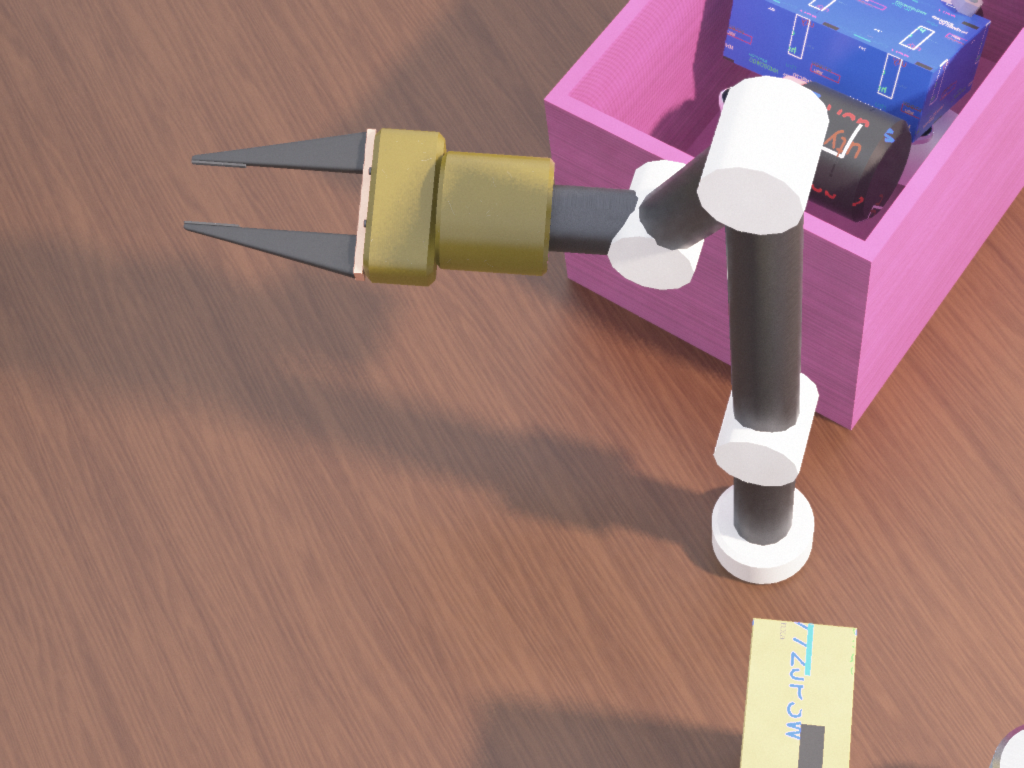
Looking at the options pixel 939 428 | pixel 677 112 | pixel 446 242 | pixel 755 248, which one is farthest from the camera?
pixel 677 112

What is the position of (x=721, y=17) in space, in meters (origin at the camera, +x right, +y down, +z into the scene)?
(0.165, -0.289, 1.401)

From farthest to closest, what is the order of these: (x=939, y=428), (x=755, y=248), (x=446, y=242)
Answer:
(x=939, y=428) → (x=446, y=242) → (x=755, y=248)

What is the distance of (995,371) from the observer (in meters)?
1.341

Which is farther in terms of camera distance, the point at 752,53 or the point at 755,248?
the point at 752,53

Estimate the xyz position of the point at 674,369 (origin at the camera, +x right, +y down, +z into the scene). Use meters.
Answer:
(0.126, -0.011, 1.371)

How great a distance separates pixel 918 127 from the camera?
50.81 inches

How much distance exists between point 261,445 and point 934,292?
52.7cm

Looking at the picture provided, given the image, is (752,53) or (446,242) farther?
(752,53)

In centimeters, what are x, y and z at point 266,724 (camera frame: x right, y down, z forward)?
(-17.4, 24.1, 125.5)

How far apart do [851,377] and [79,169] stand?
2.287 feet

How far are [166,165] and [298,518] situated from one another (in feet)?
1.224

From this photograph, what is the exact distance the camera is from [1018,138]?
4.351 ft

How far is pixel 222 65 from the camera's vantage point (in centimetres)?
158.2

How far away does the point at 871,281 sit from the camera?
1.164m

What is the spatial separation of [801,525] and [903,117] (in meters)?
0.307

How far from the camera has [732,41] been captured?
53.16 inches

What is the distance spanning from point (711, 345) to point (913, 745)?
0.340 meters

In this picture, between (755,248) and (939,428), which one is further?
(939,428)

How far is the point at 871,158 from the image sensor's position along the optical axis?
4.044 feet

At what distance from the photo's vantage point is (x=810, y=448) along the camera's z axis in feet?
4.341

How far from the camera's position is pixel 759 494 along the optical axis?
1.183 metres

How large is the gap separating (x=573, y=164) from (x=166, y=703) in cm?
48.5
